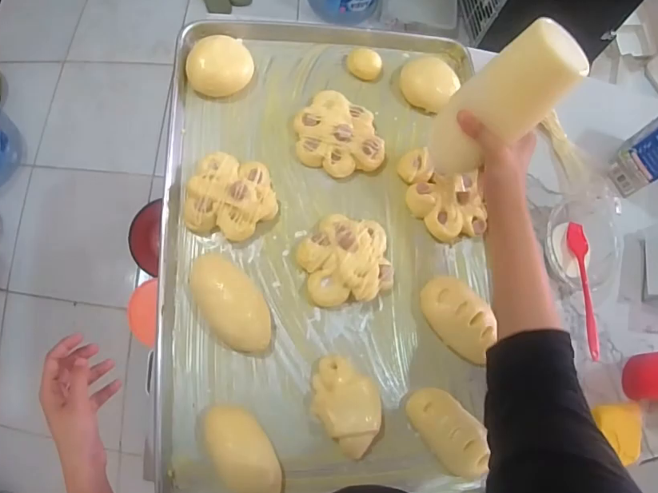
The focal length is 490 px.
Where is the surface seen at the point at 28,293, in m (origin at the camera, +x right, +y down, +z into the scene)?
(-0.837, 0.144, 1.192)

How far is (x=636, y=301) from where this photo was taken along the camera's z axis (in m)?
0.61

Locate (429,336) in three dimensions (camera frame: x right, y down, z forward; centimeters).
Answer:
(11.5, 10.2, 54.4)

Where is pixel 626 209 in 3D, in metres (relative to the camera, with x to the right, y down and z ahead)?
(0.458, -0.048, 0.650)

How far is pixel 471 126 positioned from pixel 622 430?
41.9cm

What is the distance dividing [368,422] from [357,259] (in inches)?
6.76

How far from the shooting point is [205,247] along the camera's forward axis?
20.86 inches

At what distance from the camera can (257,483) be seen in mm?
460

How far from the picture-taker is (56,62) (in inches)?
53.16

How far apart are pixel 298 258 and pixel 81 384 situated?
266 millimetres

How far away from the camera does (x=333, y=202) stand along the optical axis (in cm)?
56.8

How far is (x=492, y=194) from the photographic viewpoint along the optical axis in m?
0.48

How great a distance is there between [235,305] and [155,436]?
16.0 centimetres

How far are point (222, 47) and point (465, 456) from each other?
1.810ft

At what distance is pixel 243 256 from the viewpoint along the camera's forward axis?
1.759ft

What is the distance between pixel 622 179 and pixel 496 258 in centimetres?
32.7

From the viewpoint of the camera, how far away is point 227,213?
1.700 feet

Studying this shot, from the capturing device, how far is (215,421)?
481mm
